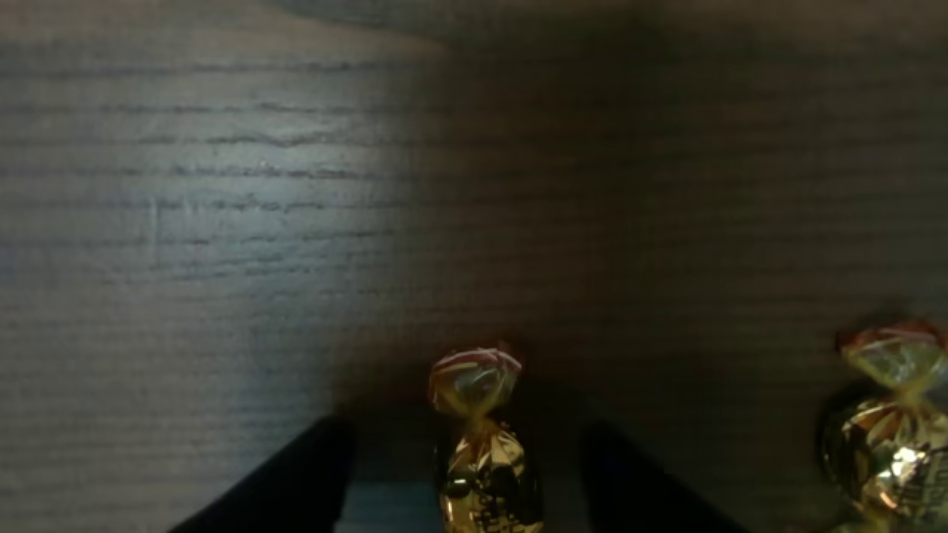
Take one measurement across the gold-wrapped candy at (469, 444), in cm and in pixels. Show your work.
Physical size ≈ 1.6 cm
Edges: (436, 450), (516, 438)
Size in the image = sqrt((516 - 436)^2 + (450 - 438)^2) = 81 px
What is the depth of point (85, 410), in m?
0.095
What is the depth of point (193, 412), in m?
0.097
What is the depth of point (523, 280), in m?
0.095
